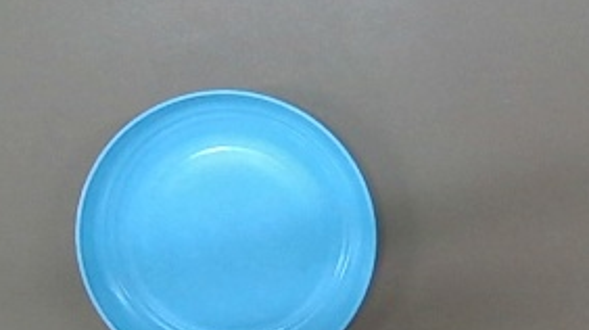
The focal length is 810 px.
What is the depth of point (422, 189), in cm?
55.7
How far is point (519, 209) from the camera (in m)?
0.56
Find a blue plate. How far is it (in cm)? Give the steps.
Pixel: (228, 239)
Endpoints: (78, 238), (374, 238)
Size in the image = 374 − 78 = 296 px
True size ≈ 19.7 cm
Distance from the camera = focal length × true size / size in the image = 810 × 19.7 / 296 = 53.9 cm
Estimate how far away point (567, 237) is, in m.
0.56
